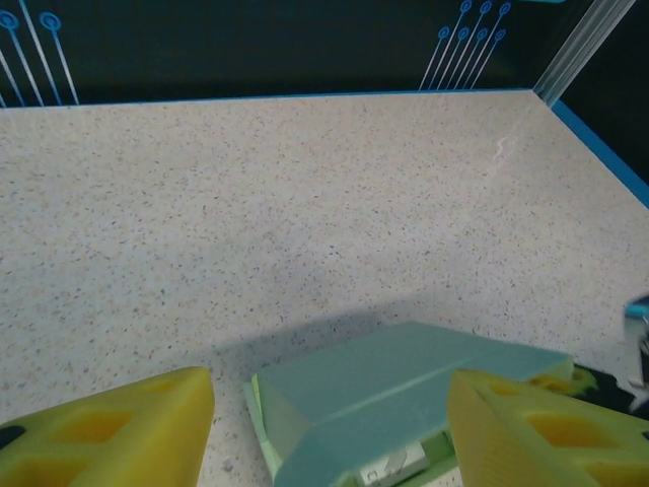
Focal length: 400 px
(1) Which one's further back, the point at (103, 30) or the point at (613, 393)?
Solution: the point at (103, 30)
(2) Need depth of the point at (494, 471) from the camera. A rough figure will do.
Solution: 7 centimetres
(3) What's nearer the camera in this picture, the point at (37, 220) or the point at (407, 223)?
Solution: the point at (37, 220)
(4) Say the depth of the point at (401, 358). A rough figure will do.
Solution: 26 centimetres
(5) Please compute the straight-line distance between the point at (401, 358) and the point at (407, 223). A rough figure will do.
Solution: 23 centimetres
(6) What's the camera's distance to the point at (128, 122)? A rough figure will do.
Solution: 46 centimetres
